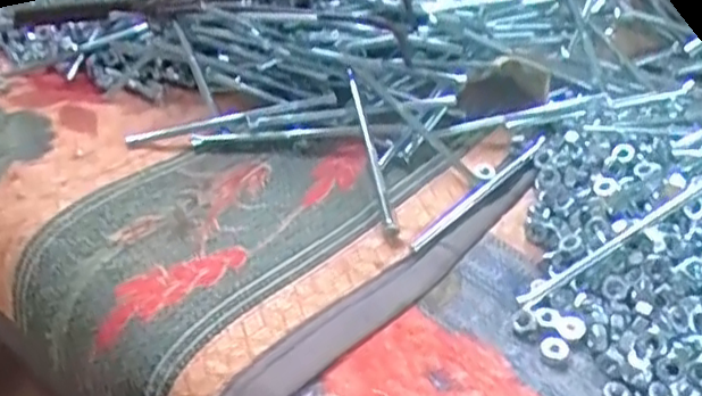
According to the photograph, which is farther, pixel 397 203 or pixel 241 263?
pixel 397 203

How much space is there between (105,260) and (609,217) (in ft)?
0.967

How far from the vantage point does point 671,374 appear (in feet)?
1.192

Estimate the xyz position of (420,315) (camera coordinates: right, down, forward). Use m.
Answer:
(0.038, 0.065, 0.404)

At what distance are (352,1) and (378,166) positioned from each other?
150 mm

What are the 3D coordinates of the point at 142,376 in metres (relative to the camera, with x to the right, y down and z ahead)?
(-0.105, 0.090, 0.372)

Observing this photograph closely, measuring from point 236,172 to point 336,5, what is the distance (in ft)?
0.511

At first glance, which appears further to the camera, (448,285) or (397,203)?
(397,203)

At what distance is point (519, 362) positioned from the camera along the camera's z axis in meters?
0.384

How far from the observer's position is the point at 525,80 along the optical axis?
54.2 centimetres

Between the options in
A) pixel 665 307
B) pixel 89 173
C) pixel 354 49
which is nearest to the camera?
pixel 665 307

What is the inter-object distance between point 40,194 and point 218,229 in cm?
11.5

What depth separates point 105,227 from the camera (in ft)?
1.410

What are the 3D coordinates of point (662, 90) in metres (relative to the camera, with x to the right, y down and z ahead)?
(0.233, -0.080, 0.549)

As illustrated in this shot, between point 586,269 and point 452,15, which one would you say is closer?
point 586,269

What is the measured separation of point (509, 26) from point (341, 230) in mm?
237

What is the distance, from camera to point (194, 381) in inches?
14.20

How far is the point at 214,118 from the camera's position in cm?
50.6

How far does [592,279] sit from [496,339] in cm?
6.8

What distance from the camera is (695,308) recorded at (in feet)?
1.240

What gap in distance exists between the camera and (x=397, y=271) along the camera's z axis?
0.426 meters

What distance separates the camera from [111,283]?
1.330ft

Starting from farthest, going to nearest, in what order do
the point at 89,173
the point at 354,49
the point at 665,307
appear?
the point at 354,49 > the point at 89,173 > the point at 665,307
